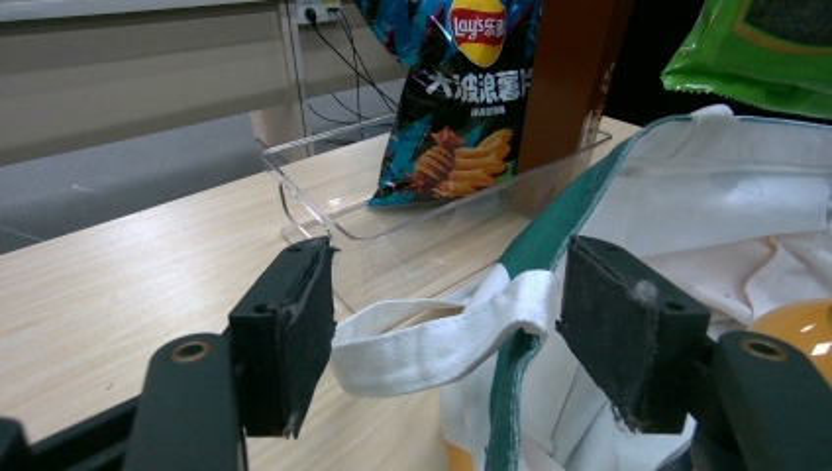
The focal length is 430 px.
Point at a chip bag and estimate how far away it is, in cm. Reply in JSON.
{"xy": [460, 42], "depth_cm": 31.8}
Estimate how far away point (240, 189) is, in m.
0.545
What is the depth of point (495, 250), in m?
0.348
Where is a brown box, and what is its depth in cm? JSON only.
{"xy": [581, 24], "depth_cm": 30.7}
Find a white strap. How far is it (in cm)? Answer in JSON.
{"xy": [438, 360], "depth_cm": 12.5}
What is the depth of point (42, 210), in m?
1.151
